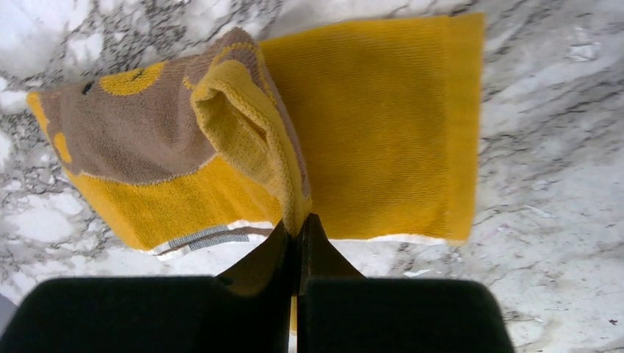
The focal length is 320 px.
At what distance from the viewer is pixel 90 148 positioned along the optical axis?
183mm

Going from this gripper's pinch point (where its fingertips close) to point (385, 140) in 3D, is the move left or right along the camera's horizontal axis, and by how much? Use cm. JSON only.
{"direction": "right", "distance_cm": 4.6}

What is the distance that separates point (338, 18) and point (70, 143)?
0.167 metres

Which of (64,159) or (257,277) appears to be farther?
(64,159)

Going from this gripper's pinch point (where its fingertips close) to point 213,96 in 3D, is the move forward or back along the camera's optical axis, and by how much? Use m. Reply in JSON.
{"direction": "back", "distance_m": 0.039}

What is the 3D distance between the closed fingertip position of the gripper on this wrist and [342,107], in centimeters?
6.4

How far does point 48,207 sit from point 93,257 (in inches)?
2.42

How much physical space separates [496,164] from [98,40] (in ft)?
0.781

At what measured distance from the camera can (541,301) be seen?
0.702 ft

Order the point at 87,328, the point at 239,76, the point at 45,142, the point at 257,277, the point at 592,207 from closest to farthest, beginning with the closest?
the point at 87,328 → the point at 257,277 → the point at 239,76 → the point at 592,207 → the point at 45,142

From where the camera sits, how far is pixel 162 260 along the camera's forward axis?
0.282m

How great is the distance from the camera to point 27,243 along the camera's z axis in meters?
0.322

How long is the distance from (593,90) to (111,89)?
24.0cm

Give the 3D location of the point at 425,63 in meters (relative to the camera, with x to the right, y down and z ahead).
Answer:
(0.051, -0.054, 0.147)

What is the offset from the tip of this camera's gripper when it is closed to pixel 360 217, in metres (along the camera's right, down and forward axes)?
(0.035, 0.004, 0.047)

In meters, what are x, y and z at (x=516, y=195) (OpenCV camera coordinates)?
(0.114, 0.009, 0.179)

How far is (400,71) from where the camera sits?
15.2cm

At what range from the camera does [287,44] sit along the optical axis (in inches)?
6.23

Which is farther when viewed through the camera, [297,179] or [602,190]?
[602,190]

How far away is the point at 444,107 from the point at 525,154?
0.053 meters

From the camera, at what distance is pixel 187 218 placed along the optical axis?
0.209 m

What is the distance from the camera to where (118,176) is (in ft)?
0.627

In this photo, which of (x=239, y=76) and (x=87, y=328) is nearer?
(x=87, y=328)

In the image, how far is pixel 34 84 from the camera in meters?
0.214

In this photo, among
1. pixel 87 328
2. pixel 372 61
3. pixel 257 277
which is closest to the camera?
pixel 87 328

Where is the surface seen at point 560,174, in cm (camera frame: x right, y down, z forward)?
(13.0, -0.3, 16.7)

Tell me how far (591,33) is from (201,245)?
246mm
